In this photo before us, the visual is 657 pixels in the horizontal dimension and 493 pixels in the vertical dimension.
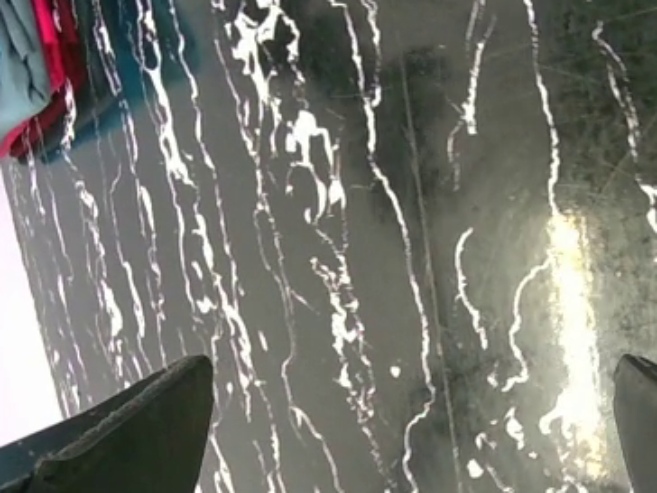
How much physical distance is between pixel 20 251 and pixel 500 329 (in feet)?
2.02

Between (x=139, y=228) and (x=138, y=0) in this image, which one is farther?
(x=139, y=228)

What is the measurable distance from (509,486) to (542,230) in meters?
0.09

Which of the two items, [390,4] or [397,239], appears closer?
[390,4]

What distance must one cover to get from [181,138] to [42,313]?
16.05 inches

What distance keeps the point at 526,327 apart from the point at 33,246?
0.57 m

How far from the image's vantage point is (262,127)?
31.7cm

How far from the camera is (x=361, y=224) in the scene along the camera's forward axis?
0.894 ft

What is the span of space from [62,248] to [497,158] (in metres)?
0.48

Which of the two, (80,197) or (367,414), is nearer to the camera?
(367,414)

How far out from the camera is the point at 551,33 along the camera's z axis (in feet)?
0.61

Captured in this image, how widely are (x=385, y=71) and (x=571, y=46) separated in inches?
3.00

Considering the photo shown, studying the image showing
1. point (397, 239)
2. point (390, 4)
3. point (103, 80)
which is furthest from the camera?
point (103, 80)

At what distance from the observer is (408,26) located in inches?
9.09

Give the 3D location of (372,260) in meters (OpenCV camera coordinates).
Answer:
(0.017, 0.006, 0.272)

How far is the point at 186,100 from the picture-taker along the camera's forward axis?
372mm

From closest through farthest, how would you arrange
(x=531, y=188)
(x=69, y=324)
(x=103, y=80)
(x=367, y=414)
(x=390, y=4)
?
(x=531, y=188), (x=390, y=4), (x=367, y=414), (x=103, y=80), (x=69, y=324)

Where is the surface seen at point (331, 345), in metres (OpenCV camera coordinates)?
(0.002, 0.043, 0.308)

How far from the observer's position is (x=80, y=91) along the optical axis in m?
0.50

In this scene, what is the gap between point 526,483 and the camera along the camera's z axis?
0.747 ft

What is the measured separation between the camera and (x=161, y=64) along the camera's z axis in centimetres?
38.7

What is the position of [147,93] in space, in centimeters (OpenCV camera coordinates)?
(-9.8, -8.4, 40.9)

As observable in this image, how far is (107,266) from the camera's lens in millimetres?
531
